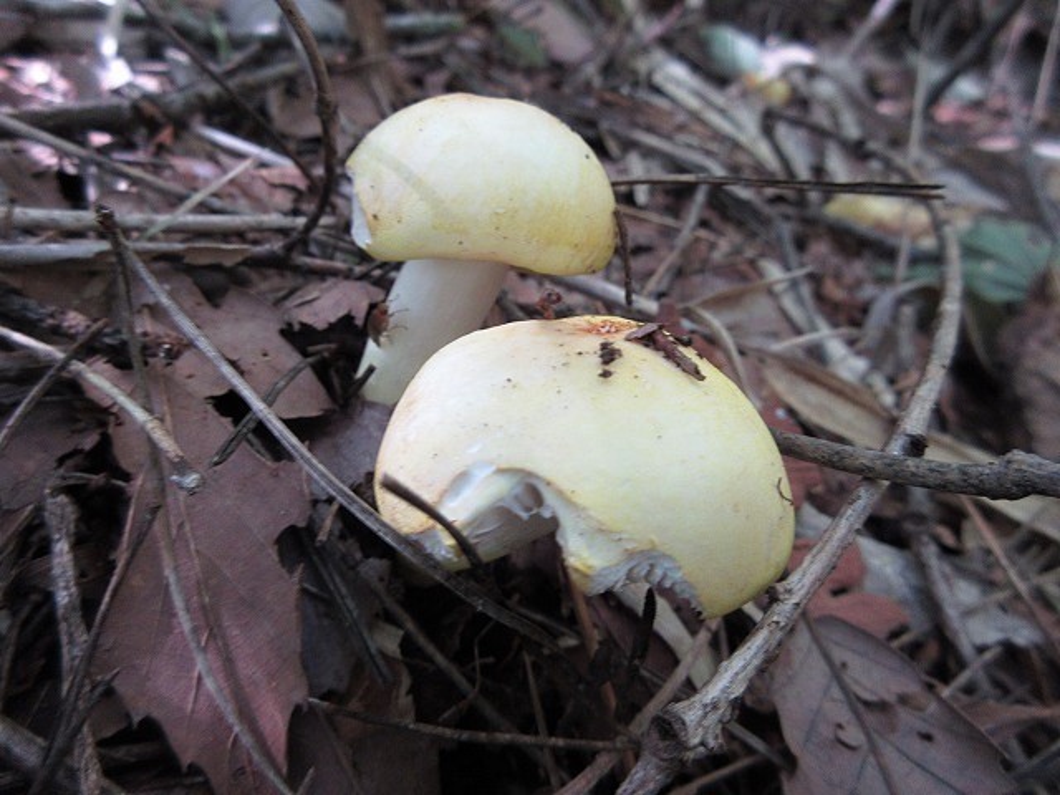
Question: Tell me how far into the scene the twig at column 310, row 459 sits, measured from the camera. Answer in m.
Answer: 0.134 meters.

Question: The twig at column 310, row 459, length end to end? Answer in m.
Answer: 0.095 meters.

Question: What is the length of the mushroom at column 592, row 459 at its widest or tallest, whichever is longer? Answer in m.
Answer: 0.055 meters.

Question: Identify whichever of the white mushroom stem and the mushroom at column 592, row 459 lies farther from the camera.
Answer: The white mushroom stem.

